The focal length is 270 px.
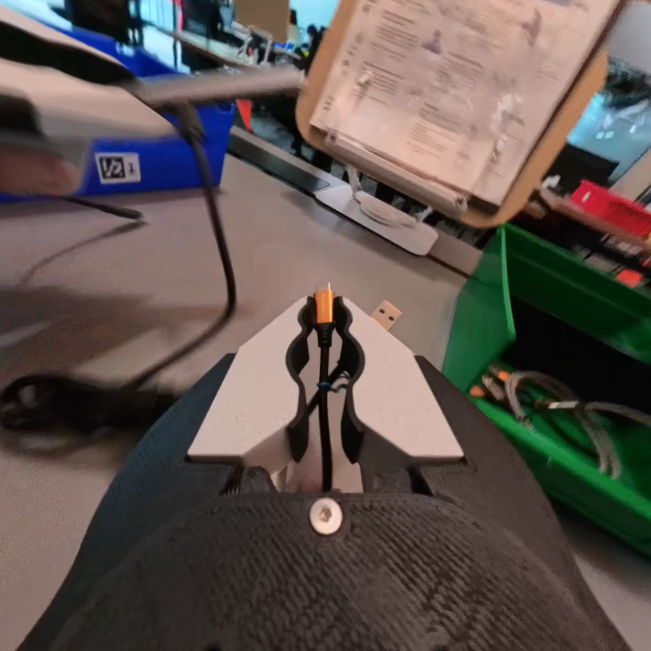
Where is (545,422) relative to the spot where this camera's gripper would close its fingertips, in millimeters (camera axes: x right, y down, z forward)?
(206, 105, 104)

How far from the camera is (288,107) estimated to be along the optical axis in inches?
63.56

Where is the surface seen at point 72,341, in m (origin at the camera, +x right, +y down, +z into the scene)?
(-0.165, 0.010, 0.178)

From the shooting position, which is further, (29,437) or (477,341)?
(477,341)

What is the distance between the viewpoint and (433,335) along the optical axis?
0.310 m

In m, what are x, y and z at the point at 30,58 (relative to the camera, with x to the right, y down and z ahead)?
(-0.137, -0.124, 0.127)

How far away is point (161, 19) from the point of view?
368.8 centimetres

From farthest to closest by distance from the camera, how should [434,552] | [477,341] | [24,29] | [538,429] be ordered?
[538,429]
[477,341]
[24,29]
[434,552]

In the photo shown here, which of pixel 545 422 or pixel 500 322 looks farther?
pixel 545 422

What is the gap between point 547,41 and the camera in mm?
324

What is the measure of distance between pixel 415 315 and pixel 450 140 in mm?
239

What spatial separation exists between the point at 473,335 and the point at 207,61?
238.3 centimetres

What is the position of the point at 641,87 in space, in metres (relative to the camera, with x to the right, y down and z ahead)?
(5.247, -3.951, 4.537)

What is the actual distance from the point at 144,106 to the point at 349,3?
39.1 centimetres

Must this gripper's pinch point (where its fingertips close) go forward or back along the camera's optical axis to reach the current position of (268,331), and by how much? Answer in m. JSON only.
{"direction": "back", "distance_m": 0.047}

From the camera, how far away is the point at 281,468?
0.074m

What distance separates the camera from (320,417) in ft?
0.411

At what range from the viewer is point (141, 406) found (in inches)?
6.43

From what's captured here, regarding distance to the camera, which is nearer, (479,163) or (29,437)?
(29,437)

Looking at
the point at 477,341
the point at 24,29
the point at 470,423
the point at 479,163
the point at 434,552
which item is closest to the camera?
the point at 434,552

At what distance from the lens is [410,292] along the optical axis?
1.189 feet

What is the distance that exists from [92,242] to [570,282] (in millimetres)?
533

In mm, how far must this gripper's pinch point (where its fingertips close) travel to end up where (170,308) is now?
144

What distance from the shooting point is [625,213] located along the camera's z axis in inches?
50.38

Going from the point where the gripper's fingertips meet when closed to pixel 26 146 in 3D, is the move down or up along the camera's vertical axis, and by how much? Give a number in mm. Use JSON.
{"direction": "up", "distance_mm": 66}

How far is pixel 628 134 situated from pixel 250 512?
8.039 metres

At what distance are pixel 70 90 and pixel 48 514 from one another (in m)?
0.185
